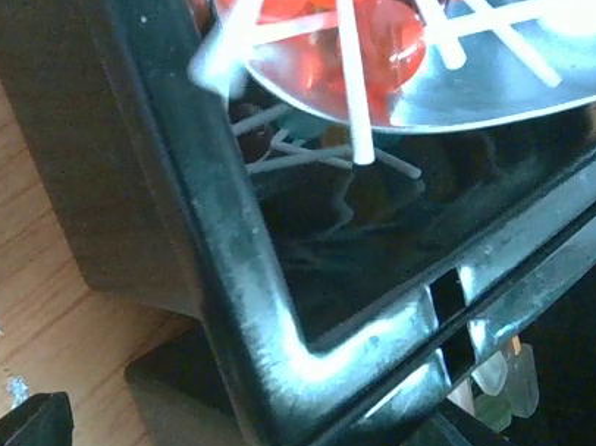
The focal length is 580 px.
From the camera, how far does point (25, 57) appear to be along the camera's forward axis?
0.306ft

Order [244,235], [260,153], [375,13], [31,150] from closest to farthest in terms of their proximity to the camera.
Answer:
[244,235]
[375,13]
[31,150]
[260,153]

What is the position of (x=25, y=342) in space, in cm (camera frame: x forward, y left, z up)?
(12.0, 5.9, -2.6)

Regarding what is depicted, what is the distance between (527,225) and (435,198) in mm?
18

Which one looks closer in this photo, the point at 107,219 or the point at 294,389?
the point at 294,389

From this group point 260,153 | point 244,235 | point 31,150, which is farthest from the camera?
point 260,153

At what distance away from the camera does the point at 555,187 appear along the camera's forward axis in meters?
0.104

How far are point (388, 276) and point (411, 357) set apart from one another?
0.45 inches

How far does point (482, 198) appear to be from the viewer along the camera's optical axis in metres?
0.105

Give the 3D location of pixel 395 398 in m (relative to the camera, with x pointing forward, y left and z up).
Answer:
(0.077, -0.013, -0.023)

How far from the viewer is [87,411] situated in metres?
0.128

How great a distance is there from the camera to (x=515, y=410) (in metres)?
0.226

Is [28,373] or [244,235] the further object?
[28,373]

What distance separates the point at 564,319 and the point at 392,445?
16.6 centimetres

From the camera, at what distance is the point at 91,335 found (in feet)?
0.424

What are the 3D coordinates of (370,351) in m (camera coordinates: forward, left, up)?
(0.074, -0.009, -0.016)

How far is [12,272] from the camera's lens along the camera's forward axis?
0.387 feet

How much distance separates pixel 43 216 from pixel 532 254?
0.098 m

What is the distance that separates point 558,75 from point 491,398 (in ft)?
0.456

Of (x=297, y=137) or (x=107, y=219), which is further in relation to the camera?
(x=297, y=137)

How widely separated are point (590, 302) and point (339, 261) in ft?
0.499

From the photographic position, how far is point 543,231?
10.2 centimetres

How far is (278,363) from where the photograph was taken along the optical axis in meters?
0.065
